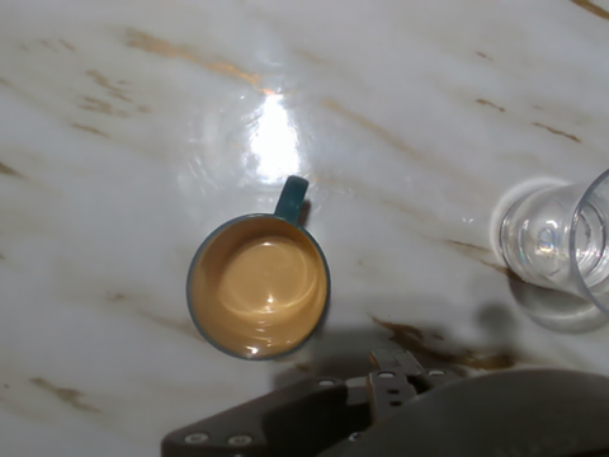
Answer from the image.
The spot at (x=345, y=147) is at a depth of 42.8 centimetres.
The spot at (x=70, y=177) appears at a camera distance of 42.4 centimetres.
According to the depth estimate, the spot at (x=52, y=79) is 42.2 centimetres from the camera.
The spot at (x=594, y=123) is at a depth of 43.1 centimetres.
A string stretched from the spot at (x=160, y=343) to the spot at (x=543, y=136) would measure 32.4 centimetres.
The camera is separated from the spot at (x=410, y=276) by 43.0 centimetres.
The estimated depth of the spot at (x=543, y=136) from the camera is 43.1 centimetres.
